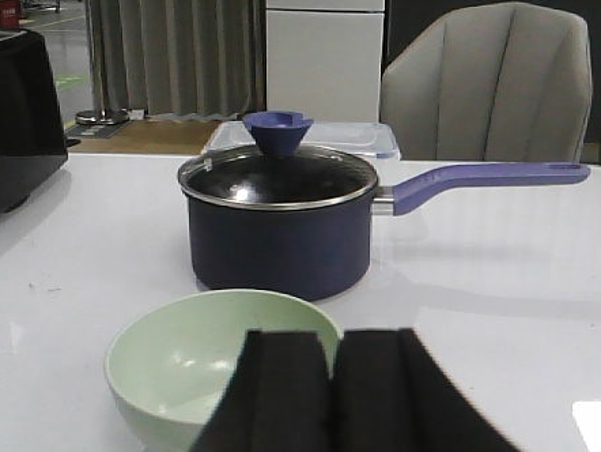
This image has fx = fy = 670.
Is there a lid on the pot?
Yes, the pot has a glass lid on it.
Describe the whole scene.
A dark blue saucepan with a glass lid and a purple handle sits on a white table, with a pale green bowl in front of it. Dark gripper fingers reach in from the bottom edge, and part of a black object is visible at the left. Behind the table are a beige padded chair, a grey curtain and a white cabinet-like object.
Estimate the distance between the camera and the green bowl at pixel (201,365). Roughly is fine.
470 mm
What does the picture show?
It shows a lidded dark blue saucepan and a light green bowl on a white table, with a robot gripper in the foreground.
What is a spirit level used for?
It is used to check whether a surface is perfectly horizontal or vertical.
